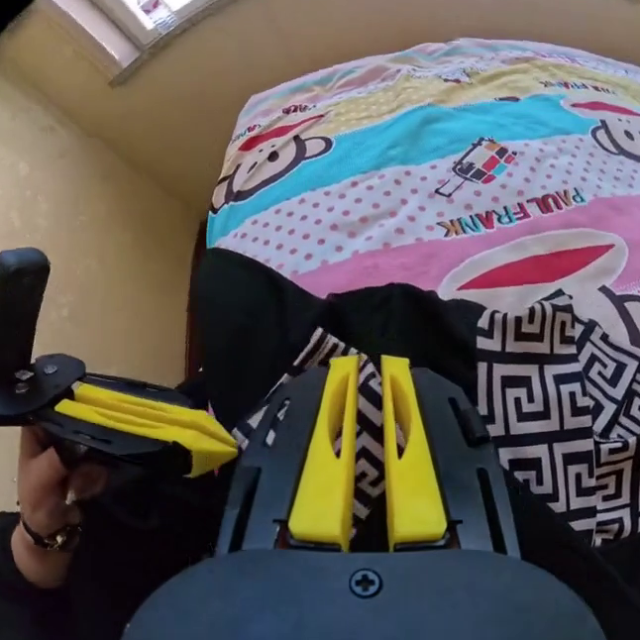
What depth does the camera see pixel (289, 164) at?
The range from the camera to pixel (289, 164) is 0.352 meters.
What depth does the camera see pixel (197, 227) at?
The range from the camera to pixel (197, 227) is 1.315 meters.
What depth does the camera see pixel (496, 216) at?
The range from the camera to pixel (496, 216) is 0.223 meters.
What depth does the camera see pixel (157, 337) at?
The range from the camera to pixel (157, 337) is 0.989 meters.
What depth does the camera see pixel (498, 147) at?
The range from the camera to pixel (498, 147) is 0.248 meters.
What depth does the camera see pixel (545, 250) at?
The range from the camera to pixel (545, 250) is 0.193 meters.
